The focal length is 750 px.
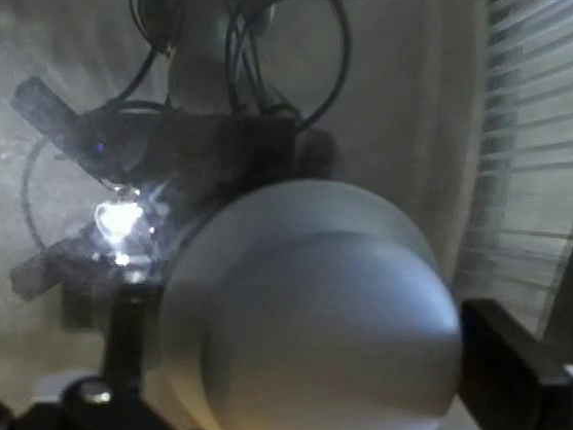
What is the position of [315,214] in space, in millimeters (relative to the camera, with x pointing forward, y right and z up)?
(155, 5, 0)

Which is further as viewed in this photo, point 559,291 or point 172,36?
point 559,291

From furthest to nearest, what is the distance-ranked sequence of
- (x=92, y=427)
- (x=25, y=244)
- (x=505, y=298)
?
(x=505, y=298) → (x=25, y=244) → (x=92, y=427)

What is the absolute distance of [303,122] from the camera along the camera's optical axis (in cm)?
19.8

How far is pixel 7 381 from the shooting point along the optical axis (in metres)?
0.19

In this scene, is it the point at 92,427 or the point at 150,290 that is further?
the point at 150,290

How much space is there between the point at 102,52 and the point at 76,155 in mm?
26

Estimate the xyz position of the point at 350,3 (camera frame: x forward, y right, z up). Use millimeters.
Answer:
(195, 15, 52)

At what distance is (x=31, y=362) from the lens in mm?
192

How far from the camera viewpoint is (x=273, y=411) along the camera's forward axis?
14.1cm

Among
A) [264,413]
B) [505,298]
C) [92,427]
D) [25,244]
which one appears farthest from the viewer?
[505,298]

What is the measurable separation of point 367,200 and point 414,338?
0.117 ft

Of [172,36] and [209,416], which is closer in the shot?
[209,416]

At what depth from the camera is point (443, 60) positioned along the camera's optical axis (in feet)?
0.67

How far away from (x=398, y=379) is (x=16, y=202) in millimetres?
104

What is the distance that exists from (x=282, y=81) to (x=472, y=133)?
0.171 ft

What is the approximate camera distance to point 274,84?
195 mm

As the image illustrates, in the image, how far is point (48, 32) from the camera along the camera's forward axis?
181 millimetres

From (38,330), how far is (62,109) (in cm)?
5.8

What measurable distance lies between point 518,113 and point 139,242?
10.4cm

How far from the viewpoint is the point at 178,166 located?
0.19m

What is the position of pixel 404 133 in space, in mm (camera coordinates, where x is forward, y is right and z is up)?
(205, 30, 21)

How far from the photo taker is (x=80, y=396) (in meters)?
0.11
